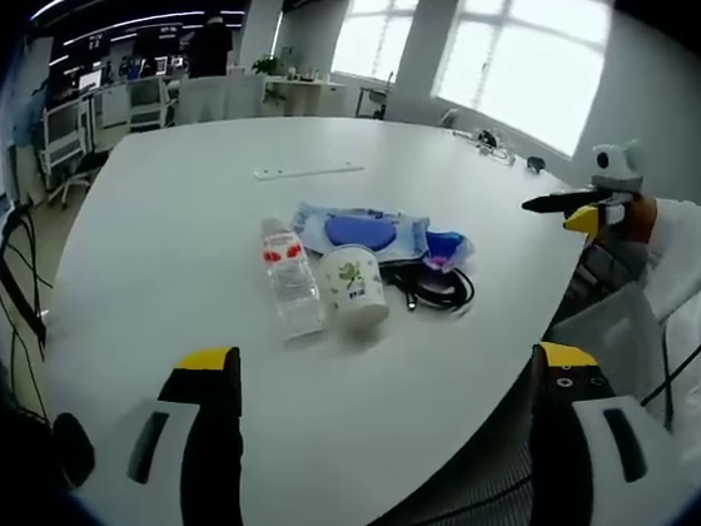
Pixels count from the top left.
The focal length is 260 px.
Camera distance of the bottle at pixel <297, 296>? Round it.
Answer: 25 centimetres.
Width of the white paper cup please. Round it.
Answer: 6 centimetres.
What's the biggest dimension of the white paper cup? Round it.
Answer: 9 centimetres.
